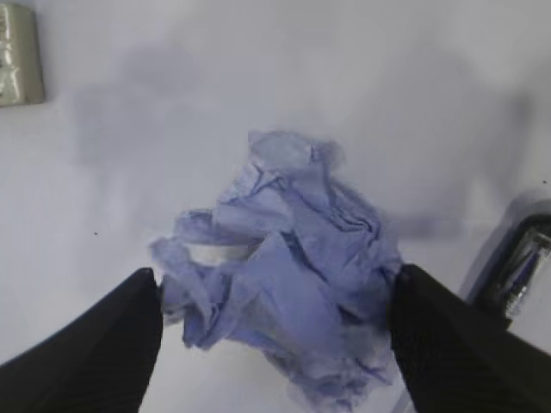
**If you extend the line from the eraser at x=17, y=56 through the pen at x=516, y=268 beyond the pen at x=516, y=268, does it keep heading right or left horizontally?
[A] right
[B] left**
[A]

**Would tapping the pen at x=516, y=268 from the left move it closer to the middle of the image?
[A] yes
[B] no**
[B]

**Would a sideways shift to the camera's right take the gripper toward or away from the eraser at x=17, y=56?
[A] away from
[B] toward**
[A]

